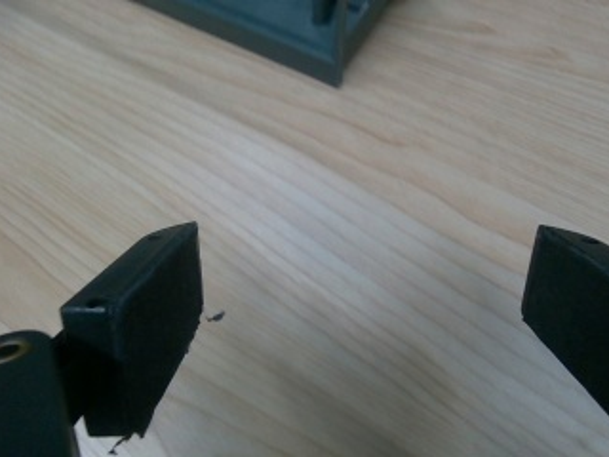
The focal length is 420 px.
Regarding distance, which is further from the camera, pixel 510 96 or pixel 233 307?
pixel 510 96

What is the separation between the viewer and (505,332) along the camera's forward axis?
13.0cm

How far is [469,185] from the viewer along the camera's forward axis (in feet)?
0.52

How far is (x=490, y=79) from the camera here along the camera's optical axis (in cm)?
18.9

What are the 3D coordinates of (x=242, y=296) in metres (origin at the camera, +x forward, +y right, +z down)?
(0.142, -0.021, 0.023)

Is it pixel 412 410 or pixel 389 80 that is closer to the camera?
pixel 412 410

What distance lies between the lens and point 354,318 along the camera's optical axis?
135mm

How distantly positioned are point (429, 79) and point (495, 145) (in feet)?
0.15

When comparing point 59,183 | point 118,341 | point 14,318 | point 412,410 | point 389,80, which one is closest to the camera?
point 118,341

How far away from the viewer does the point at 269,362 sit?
12.9cm

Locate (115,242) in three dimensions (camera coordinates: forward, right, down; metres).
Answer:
(0.155, -0.069, 0.005)

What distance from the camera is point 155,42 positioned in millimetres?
214

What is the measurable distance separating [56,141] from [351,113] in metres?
0.13

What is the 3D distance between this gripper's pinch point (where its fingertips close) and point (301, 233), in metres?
0.04

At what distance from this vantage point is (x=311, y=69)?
190 millimetres

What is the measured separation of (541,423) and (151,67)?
21.6 centimetres

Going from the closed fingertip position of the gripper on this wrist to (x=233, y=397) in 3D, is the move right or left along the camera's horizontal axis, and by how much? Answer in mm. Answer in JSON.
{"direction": "left", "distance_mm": 35}

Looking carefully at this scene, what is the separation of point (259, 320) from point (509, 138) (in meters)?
0.13

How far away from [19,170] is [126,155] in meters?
0.04

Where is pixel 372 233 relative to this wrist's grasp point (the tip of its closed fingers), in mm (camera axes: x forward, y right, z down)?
(38, 11, -5)

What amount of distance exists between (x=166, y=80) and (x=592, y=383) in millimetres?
198

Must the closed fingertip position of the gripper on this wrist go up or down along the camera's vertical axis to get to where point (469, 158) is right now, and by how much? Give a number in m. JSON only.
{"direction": "up", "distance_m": 0.035}

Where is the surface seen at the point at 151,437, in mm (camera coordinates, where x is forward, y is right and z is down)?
(121, -44, 60)

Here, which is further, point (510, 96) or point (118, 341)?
point (510, 96)

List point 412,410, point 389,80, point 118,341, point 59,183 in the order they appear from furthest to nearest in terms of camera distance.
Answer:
1. point 389,80
2. point 59,183
3. point 412,410
4. point 118,341

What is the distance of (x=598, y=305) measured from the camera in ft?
0.23

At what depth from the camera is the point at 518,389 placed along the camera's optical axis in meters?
0.12
